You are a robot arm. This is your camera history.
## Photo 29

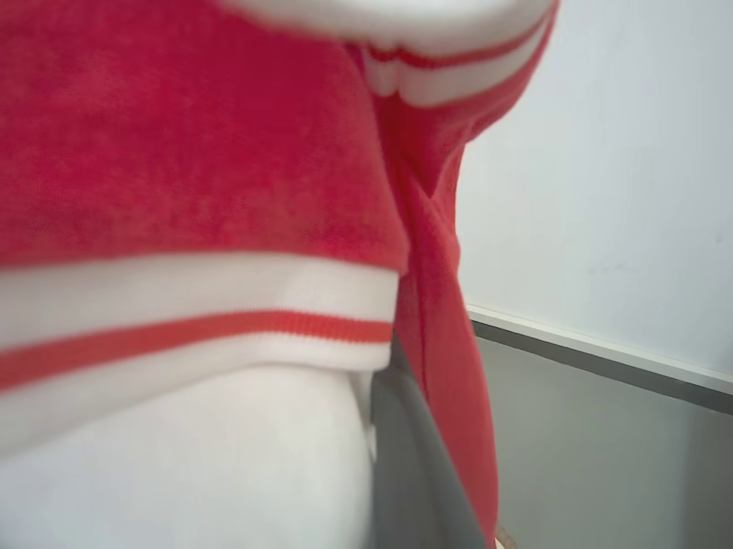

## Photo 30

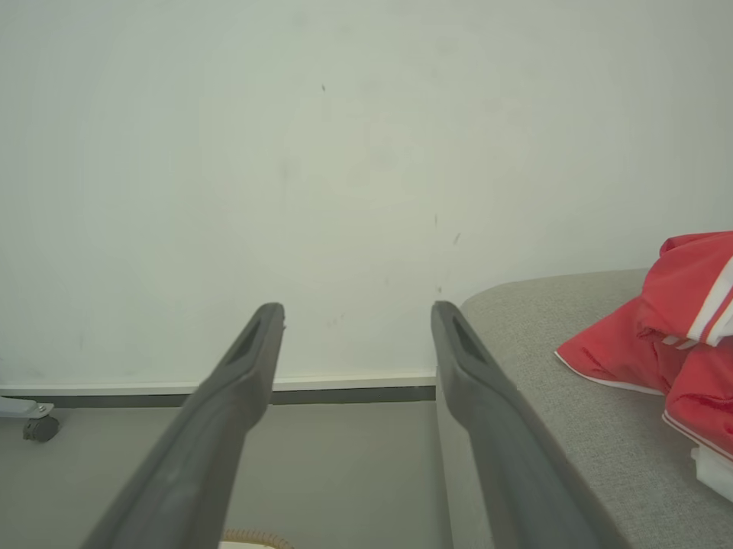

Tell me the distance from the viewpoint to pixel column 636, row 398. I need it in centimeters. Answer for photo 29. 55.3cm, roughly.
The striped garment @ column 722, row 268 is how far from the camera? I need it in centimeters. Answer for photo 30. Its depth is about 22.0cm.
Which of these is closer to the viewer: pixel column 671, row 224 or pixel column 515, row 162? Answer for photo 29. The nearer one is pixel column 671, row 224.
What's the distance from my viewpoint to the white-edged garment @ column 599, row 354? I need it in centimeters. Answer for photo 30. Around 28.2cm.
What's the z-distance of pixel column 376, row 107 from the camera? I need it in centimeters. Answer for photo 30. Approximately 54.7cm.
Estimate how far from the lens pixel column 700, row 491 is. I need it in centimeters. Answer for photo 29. It's roughly 43.0cm from the lens.
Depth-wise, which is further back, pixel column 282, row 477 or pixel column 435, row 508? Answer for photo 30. Pixel column 282, row 477 sits farther back.
